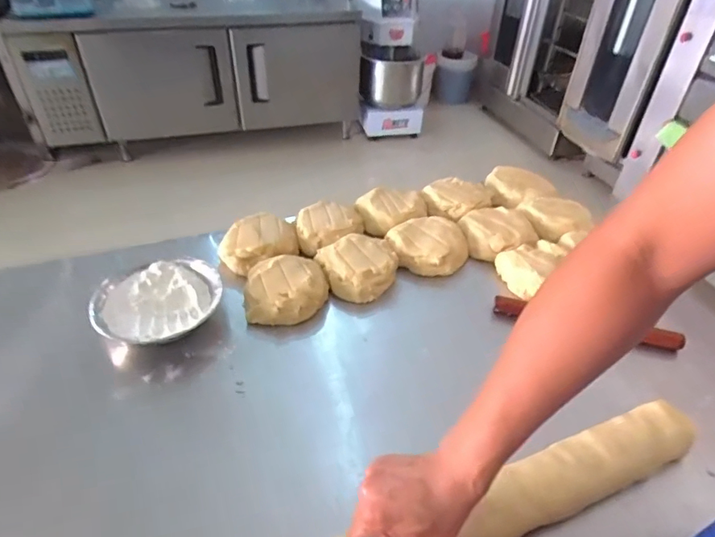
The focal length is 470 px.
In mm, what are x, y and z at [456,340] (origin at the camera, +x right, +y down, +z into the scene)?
(156, 114, 743)

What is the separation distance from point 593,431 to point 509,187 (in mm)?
596

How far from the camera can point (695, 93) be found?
5.971 feet

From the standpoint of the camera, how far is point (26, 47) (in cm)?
214.0

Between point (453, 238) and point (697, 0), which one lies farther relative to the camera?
point (697, 0)

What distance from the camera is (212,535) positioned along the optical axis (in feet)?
1.617

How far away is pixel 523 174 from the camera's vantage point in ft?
3.482

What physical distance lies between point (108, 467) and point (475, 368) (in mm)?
496

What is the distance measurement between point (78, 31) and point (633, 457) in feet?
8.692

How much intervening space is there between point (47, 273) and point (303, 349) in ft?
1.629

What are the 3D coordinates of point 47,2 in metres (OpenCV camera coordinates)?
(-1.385, -1.183, 2.090)

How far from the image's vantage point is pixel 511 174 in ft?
3.460

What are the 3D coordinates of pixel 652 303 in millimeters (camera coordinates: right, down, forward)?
(233, 28, 370)

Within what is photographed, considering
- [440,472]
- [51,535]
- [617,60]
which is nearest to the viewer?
[440,472]

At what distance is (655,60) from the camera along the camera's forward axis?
2064 mm

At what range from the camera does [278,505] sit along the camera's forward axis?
1.714 feet

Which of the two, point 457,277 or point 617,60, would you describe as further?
point 617,60

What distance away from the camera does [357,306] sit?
792 millimetres

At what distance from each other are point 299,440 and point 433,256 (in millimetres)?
397

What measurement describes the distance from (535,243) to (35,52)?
243.0cm

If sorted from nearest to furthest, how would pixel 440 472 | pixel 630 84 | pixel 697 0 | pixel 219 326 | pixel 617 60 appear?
1. pixel 440 472
2. pixel 219 326
3. pixel 697 0
4. pixel 630 84
5. pixel 617 60

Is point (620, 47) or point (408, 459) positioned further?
point (620, 47)

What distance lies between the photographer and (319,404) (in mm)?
637
